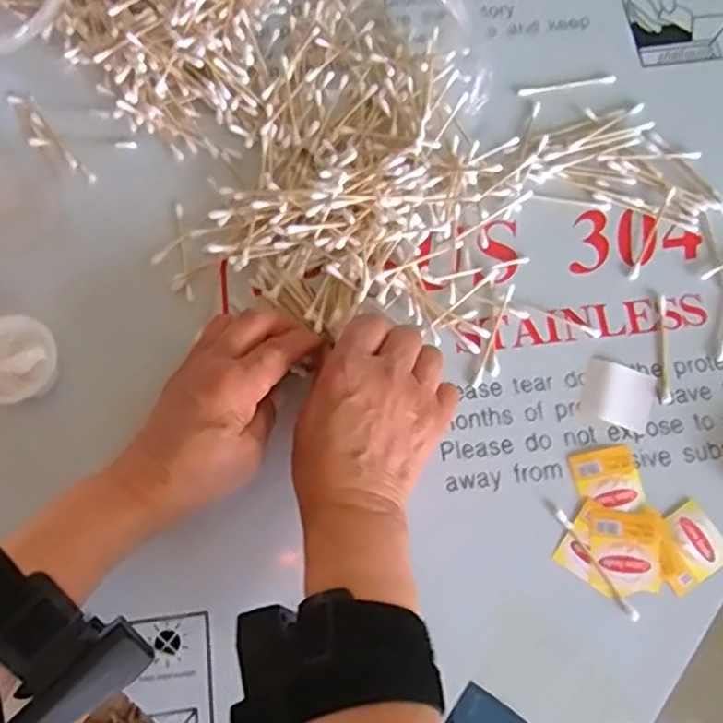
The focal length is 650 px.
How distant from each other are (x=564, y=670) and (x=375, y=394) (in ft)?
0.62

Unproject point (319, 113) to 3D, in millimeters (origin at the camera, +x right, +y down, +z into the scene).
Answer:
(-30, -175, 462)

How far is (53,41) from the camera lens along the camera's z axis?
0.47 meters

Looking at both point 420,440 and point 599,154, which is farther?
point 599,154

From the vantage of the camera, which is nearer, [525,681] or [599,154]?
[525,681]

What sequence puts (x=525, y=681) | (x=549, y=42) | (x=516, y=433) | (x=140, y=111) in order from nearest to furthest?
(x=525, y=681), (x=516, y=433), (x=140, y=111), (x=549, y=42)

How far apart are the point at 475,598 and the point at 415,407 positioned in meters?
0.12

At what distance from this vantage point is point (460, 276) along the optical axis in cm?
43.2

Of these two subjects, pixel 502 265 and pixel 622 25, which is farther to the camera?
pixel 622 25

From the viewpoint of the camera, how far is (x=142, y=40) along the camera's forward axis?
452 mm

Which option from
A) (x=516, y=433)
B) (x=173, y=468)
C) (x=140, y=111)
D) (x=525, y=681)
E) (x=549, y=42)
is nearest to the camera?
(x=173, y=468)

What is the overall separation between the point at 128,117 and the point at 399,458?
1.004 ft

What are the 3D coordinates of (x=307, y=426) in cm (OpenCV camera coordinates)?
(-2.9, 3.5, 34.9)

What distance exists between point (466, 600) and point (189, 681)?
162 mm

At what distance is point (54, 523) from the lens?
0.32 m

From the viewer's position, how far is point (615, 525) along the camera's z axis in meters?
0.39

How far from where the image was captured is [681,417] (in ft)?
1.34

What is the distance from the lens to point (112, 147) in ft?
1.52

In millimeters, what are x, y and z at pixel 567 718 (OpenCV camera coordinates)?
(113, 196, 357)

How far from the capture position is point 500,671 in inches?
14.42

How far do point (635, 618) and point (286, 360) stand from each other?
0.812 feet

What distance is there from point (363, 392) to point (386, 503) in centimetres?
5.9

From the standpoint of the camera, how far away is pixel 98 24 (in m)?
0.48
